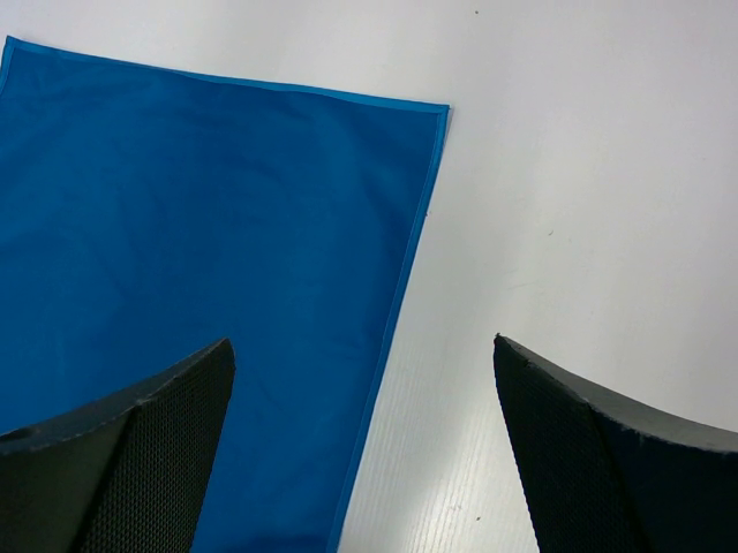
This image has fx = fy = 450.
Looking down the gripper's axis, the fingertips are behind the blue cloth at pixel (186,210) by 242mm.
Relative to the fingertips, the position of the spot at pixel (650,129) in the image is higher.
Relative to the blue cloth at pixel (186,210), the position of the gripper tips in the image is lower.
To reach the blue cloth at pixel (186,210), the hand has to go left.
